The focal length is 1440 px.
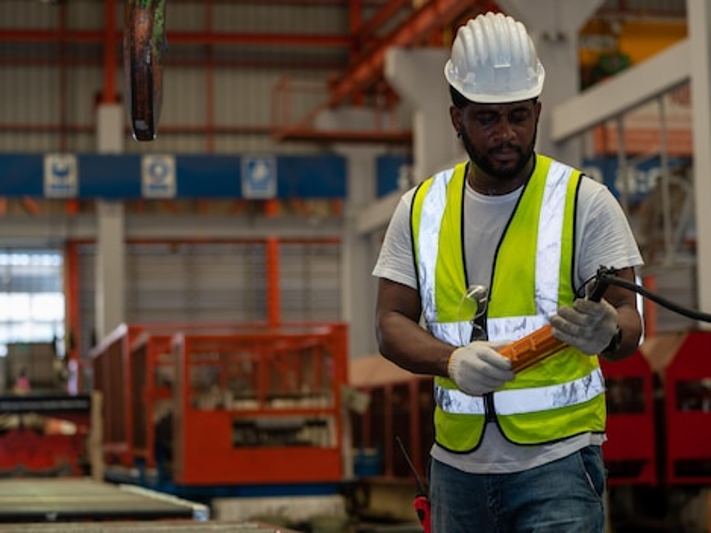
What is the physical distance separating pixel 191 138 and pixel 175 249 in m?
2.34

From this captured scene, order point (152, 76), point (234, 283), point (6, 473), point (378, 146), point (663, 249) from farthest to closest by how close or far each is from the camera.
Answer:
point (234, 283) → point (378, 146) → point (663, 249) → point (6, 473) → point (152, 76)

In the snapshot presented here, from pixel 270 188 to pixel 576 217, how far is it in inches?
810

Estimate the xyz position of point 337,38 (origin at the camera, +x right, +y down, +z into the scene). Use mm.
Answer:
(-378, -4744, 29904)

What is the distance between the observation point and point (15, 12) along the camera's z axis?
29.7 metres

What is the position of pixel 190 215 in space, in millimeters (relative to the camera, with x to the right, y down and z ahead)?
(-2989, -919, 25993)

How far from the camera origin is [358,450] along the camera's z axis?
17.4m

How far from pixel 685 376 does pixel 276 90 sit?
54.9ft

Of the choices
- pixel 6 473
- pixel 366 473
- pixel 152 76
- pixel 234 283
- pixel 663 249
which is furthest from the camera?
pixel 234 283

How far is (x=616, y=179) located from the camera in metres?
22.2

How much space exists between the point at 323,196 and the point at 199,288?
7557 millimetres

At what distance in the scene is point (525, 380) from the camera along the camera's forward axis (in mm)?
3020

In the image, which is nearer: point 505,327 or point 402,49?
point 505,327

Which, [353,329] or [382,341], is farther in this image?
[353,329]

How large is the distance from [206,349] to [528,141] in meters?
10.6

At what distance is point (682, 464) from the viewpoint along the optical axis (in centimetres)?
1143

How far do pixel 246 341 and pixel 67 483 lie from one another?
430 centimetres

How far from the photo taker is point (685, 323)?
29273mm

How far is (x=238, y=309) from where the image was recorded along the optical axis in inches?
1215

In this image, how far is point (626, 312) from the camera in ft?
9.87

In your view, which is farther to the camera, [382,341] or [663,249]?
[663,249]

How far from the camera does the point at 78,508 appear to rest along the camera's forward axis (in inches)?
251

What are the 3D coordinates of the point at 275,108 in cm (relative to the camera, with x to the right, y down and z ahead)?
(-167, -329, 2983)
